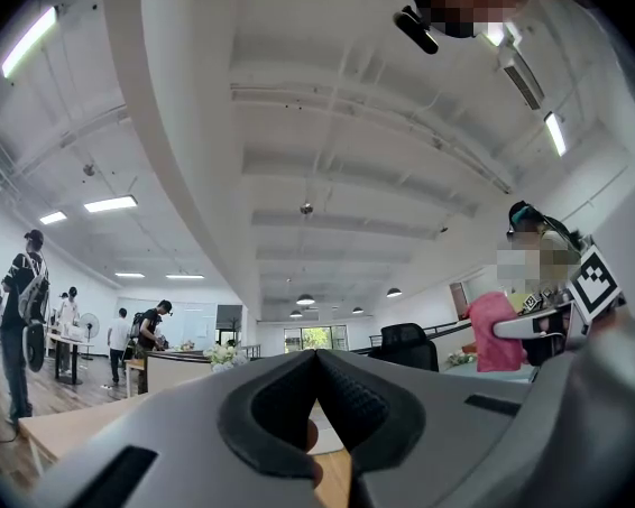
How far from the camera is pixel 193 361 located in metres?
0.72

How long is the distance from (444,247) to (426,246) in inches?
22.99

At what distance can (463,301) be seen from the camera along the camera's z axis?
178.04 inches

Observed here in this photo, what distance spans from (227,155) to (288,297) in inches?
215.66

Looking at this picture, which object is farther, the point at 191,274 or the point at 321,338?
the point at 321,338

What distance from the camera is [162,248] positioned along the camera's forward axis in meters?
3.45

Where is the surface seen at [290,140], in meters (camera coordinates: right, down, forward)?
(-0.376, -1.600, 2.152)

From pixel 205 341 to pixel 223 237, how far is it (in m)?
3.84

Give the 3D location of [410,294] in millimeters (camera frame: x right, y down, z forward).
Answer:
(3186, 1349, 5303)

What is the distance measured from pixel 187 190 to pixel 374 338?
667.4 centimetres

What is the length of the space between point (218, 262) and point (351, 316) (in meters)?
5.61

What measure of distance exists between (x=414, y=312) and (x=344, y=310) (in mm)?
2637

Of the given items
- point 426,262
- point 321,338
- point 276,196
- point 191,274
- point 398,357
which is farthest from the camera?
point 321,338

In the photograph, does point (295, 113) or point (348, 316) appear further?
point (348, 316)

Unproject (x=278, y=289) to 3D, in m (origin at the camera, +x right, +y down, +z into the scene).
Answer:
(-1.419, 1.309, 5.998)

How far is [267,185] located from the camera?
9.271 ft

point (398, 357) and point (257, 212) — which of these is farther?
point (257, 212)

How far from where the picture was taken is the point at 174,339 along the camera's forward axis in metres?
3.60

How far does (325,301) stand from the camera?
257.26 inches

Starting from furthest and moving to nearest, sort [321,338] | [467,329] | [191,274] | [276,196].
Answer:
[321,338] → [191,274] → [276,196] → [467,329]

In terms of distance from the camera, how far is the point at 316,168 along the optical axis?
264.1 cm

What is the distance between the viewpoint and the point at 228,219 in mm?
2121

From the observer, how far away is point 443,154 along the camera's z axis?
212.3 centimetres
